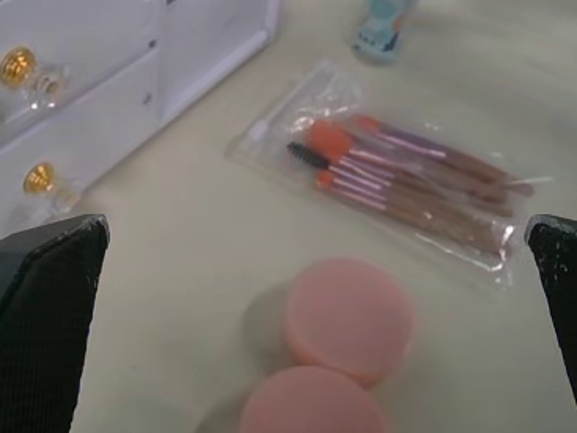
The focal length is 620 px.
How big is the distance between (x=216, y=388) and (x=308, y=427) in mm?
39

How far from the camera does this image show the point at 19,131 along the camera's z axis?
21.8 centimetres

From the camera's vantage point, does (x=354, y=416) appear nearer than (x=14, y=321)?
No

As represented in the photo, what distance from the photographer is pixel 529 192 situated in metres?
0.335

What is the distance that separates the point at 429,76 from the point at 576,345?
12.98 inches

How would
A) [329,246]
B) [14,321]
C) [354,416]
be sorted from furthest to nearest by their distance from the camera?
[329,246], [354,416], [14,321]

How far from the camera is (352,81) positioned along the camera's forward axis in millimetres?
381

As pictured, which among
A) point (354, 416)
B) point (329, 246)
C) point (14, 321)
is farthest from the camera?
point (329, 246)

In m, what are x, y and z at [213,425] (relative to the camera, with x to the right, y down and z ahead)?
(-0.028, 0.076, 0.228)

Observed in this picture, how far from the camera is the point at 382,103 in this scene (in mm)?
370

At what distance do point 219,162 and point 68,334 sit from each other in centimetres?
24.1

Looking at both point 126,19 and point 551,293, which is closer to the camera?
point 551,293

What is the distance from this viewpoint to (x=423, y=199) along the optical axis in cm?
31.8

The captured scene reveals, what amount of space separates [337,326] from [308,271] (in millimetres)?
29

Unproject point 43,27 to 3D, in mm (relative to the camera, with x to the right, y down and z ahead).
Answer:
(-84, -64, 204)

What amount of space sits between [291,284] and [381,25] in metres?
0.182

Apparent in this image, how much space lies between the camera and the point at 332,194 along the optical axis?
1.034 feet

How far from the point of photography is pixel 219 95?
35.5cm

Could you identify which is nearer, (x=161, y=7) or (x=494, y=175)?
(x=161, y=7)

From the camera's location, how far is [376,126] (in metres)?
0.349

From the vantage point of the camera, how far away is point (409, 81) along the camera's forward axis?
39.0 cm

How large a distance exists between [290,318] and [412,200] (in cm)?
10.1

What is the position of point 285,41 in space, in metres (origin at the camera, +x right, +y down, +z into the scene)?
(-0.002, -0.114, 0.401)
